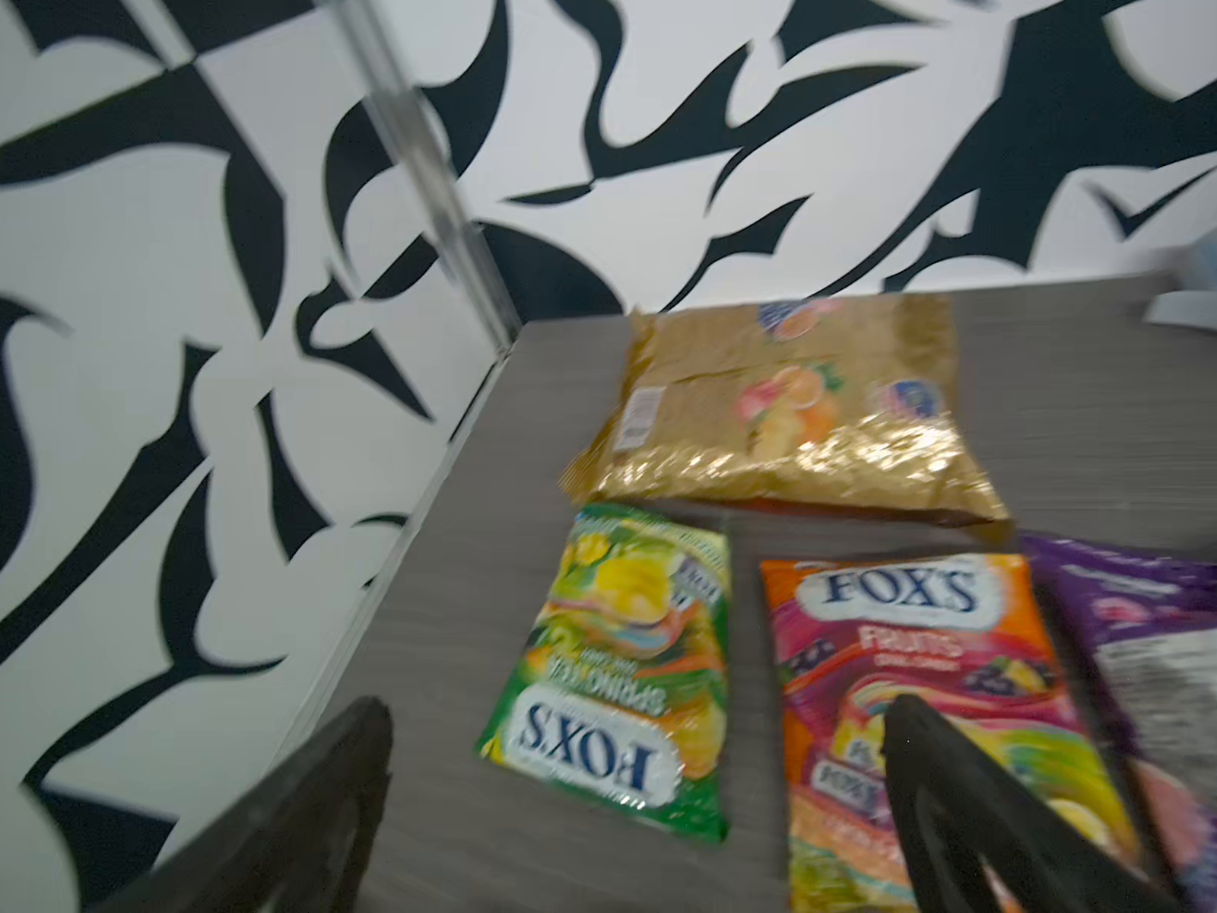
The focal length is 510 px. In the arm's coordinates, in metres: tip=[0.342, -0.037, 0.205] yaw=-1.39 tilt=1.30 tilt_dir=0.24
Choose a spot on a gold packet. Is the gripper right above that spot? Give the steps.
Gold packet: pixel (787, 401)
Going straight down, the gripper lands at: (718, 900)
Offset right in the picture: about 0.079 m
Offset up in the picture: about 0.213 m
Picture right, in the arm's axes = (cos(yaw), sin(yaw)) = (cos(-1.39), sin(-1.39)) = (0.180, -0.984)
Picture up, in the arm's axes = (-sin(yaw), cos(yaw)) = (0.984, 0.180)
Move = offset right * picture right + offset up * picture up = 0.079 * (0.180, -0.984) + 0.213 * (0.984, 0.180) = (0.224, -0.039) m
New position = tip + move = (0.342, -0.037) + (0.224, -0.039) = (0.566, -0.076) m
Distance to move = sqrt(0.224^2 + (-0.039)^2) = 0.227 m
Lined up (within 0.02 m)? 0.227 >= 0.02, so no
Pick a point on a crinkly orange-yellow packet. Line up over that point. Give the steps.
Crinkly orange-yellow packet: pixel (929, 629)
Going straight down, the gripper lands at: (718, 900)
Offset right in the picture: about 0.119 m
Offset up in the picture: about 0.090 m
Picture right, in the arm's axes = (cos(yaw), sin(yaw)) = (cos(-1.39), sin(-1.39)) = (0.180, -0.984)
Picture up, in the arm's axes = (-sin(yaw), cos(yaw)) = (0.984, 0.180)
Move = offset right * picture right + offset up * picture up = 0.119 * (0.180, -0.984) + 0.090 * (0.984, 0.180) = (0.110, -0.101) m
New position = tip + move = (0.342, -0.037) + (0.110, -0.101) = (0.452, -0.138) m
Distance to move = sqrt(0.110^2 + (-0.101)^2) = 0.149 m
Lined up before moving (within 0.02 m)? 0.149 >= 0.02, so no
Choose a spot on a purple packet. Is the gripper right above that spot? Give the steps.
Purple packet: pixel (1213, 644)
Going straight down, the gripper lands at: (718, 900)
Offset right in the picture: about 0.230 m
Offset up in the picture: about 0.071 m
Picture right, in the arm's axes = (cos(yaw), sin(yaw)) = (cos(-1.39), sin(-1.39)) = (0.180, -0.984)
Picture up, in the arm's axes = (-sin(yaw), cos(yaw)) = (0.984, 0.180)
Move = offset right * picture right + offset up * picture up = 0.230 * (0.180, -0.984) + 0.071 * (0.984, 0.180) = (0.111, -0.214) m
New position = tip + move = (0.342, -0.037) + (0.111, -0.214) = (0.453, -0.251) m
Distance to move = sqrt(0.111^2 + (-0.214)^2) = 0.241 m
Lined up (within 0.02 m)? 0.241 >= 0.02, so no
